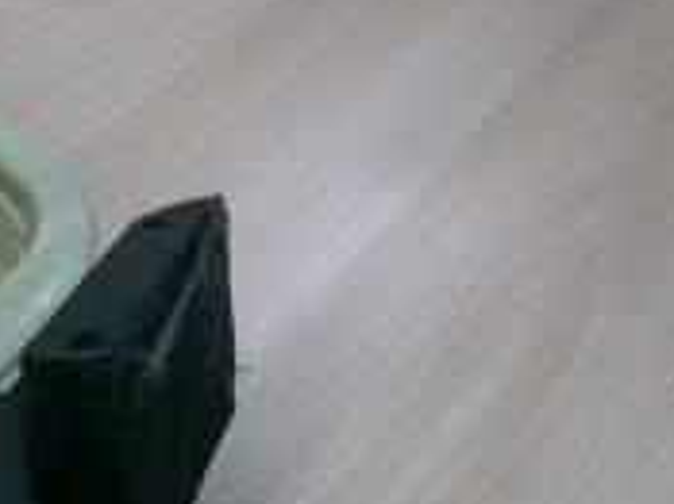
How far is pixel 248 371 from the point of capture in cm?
20.6

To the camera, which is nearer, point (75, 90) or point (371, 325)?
point (371, 325)

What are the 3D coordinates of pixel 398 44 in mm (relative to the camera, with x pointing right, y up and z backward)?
(20, 68, -267)

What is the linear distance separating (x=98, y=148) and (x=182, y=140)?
0.075 ft

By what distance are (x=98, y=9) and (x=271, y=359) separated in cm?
13.0

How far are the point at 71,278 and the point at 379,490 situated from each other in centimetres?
9.9

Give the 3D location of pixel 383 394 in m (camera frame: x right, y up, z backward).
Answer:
(0.012, -0.034, -0.206)

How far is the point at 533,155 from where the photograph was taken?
0.25m

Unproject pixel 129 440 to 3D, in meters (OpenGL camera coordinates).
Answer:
(-0.017, -0.015, -0.072)

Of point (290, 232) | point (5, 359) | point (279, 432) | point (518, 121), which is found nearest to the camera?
point (5, 359)

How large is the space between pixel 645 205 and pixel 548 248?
36 millimetres

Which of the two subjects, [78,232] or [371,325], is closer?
[78,232]

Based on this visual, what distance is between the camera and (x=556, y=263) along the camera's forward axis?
22.9cm

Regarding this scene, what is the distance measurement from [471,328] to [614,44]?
12.5cm

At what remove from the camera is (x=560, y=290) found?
0.737 ft

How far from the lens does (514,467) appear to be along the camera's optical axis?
7.84 inches

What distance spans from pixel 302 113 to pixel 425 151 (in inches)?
1.52

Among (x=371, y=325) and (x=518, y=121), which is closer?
(x=371, y=325)

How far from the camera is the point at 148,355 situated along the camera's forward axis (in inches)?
3.01

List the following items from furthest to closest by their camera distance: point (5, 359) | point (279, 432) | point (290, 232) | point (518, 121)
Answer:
point (518, 121), point (290, 232), point (279, 432), point (5, 359)

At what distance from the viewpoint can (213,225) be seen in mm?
94

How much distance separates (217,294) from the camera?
3.72 inches

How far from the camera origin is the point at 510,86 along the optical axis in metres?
0.26
